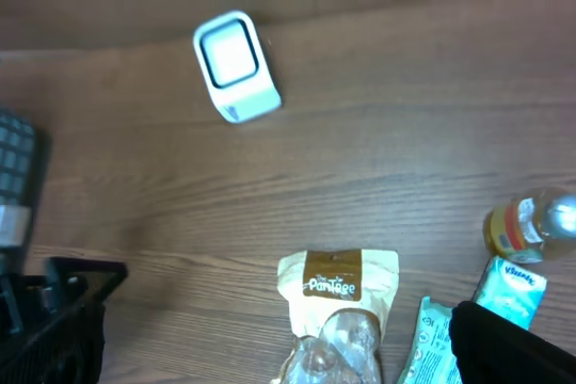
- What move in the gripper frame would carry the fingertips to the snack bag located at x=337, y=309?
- right: 0.058 metres, then down: 0.222 metres, then forward: 0.237 metres
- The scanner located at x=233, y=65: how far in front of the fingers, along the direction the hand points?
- 0.423 metres
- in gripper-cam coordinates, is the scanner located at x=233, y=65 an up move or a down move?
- up
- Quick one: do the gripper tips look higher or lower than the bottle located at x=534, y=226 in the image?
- lower
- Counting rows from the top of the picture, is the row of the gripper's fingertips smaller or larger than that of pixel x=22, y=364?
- smaller
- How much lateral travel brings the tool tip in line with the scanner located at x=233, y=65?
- left: 0.075 metres
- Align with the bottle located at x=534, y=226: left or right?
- right
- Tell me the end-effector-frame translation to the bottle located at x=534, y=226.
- right: 0.199 metres, then down: 0.069 metres, then forward: 0.168 metres
